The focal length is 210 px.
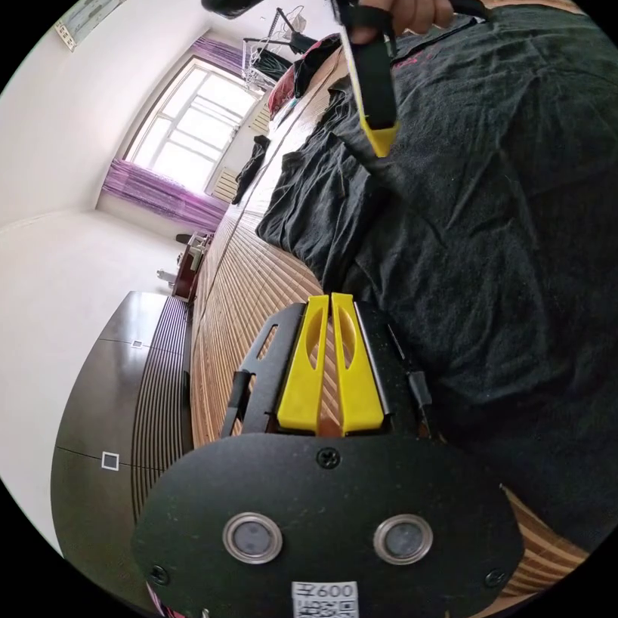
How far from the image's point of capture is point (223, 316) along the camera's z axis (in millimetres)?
645

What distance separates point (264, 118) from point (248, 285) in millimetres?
5756

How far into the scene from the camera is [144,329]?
1650 millimetres

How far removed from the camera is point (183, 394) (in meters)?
1.295

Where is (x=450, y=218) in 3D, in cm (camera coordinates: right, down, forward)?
(12.0, -7.6, 14.5)

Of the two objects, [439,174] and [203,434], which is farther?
[203,434]

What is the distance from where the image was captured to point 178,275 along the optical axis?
2623mm

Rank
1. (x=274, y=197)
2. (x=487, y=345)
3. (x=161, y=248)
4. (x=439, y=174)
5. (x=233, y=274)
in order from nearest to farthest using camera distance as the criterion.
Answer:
(x=487, y=345) → (x=439, y=174) → (x=274, y=197) → (x=233, y=274) → (x=161, y=248)

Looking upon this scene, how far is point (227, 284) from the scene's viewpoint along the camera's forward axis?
2.348 ft

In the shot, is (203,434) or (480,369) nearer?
(480,369)

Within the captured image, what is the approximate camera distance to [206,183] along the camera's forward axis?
14.289ft

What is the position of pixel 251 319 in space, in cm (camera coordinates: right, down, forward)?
(-12.6, 2.4, 45.7)

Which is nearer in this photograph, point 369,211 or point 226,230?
point 369,211

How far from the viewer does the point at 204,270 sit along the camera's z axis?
6.002ft

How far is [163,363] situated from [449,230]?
1.878 metres

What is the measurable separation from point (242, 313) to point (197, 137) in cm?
580.8

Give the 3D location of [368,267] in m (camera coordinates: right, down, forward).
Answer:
(0.062, -0.044, 0.216)

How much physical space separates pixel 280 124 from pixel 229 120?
451.1 centimetres

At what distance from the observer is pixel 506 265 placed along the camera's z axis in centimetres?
10.4

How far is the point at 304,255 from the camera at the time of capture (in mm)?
307

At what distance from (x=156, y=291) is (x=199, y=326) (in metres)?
2.227

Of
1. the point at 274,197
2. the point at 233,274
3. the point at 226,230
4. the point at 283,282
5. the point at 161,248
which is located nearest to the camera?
the point at 283,282

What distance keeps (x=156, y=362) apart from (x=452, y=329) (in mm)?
1870
